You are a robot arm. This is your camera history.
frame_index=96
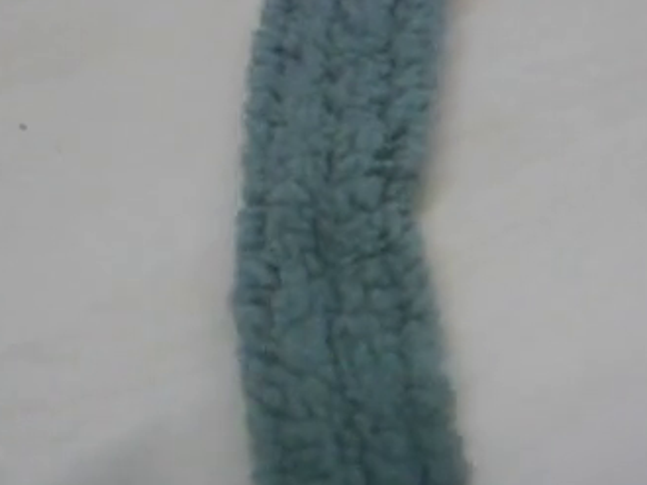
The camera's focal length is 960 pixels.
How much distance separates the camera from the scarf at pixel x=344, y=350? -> 156 millimeters.
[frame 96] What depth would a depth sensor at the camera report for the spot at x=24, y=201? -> 192 millimeters.
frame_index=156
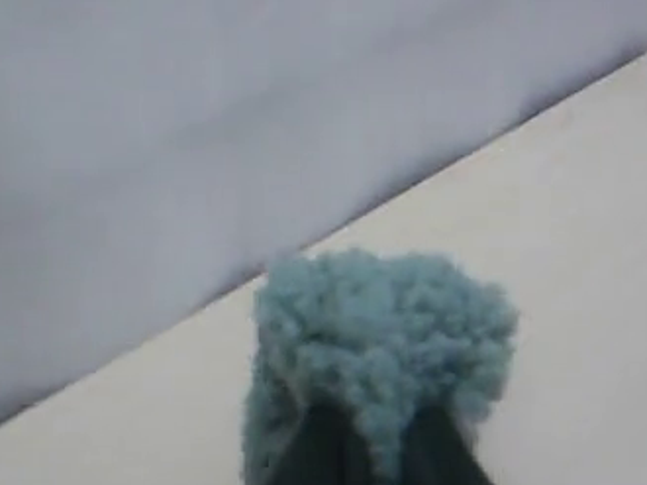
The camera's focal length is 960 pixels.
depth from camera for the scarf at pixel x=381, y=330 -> 126 millimeters.
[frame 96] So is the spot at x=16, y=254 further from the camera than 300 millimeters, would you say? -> Nope.
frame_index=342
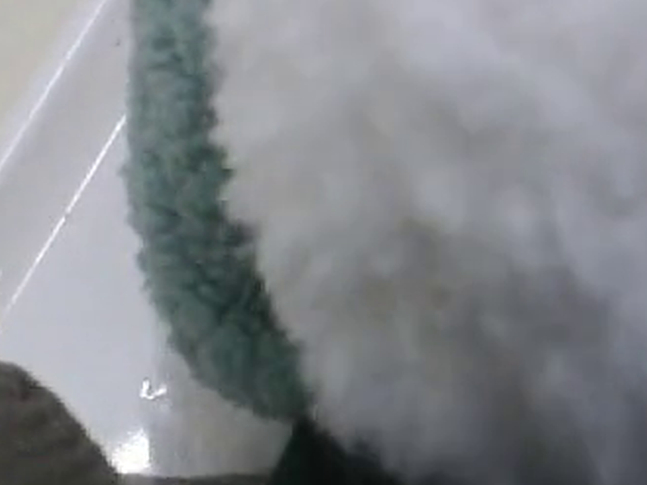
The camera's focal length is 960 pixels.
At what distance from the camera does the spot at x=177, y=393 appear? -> 222 millimeters.
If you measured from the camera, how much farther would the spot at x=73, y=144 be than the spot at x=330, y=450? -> 129 millimeters.
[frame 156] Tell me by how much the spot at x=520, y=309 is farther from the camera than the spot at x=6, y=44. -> 105 millimeters.
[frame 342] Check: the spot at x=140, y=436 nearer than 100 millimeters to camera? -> Nope.
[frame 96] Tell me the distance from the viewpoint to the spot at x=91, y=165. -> 193 millimeters.
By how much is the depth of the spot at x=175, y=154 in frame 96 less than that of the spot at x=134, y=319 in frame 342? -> 34 millimeters.
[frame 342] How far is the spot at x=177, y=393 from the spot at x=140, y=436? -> 13 millimeters.
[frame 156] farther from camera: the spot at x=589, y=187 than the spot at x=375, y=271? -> Yep.
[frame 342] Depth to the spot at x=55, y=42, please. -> 231 millimeters.
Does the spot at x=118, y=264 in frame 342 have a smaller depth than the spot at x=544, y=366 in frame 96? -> Nope.
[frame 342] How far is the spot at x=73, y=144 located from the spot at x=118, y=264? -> 30 millimeters.
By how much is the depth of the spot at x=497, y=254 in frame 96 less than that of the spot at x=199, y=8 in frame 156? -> 363 millimeters.
